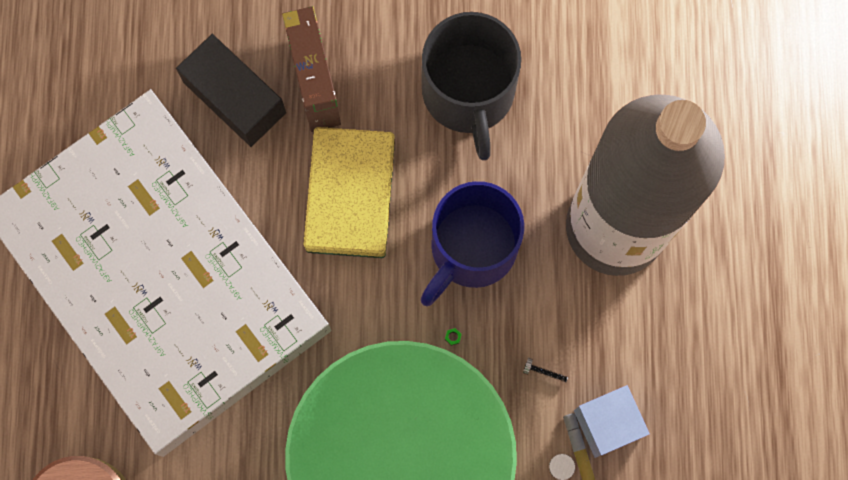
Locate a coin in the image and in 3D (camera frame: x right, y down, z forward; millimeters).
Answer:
(562, 467), at (115, 190, 1163)

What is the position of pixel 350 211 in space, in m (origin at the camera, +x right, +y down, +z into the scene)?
(-0.062, -0.024, 1.185)

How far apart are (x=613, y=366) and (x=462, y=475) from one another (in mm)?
158

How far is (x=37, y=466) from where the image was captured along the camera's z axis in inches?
45.81

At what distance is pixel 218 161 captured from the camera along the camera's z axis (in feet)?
3.998

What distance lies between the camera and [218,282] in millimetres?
1156

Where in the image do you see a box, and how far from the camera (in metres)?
(156, 273), 1.157 metres

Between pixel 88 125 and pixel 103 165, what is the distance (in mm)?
66

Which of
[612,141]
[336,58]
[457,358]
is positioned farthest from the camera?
[336,58]

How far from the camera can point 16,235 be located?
116.3 cm

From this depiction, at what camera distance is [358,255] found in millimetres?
1196

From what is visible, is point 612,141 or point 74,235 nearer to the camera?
point 612,141

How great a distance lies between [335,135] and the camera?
1198mm

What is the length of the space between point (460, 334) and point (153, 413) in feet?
0.861

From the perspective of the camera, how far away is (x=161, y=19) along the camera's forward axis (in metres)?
1.245

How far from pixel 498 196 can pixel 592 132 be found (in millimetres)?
126

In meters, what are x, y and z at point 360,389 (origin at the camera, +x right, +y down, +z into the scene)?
(-0.053, 0.124, 1.158)

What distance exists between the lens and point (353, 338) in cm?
118.7

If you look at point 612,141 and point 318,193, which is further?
point 318,193
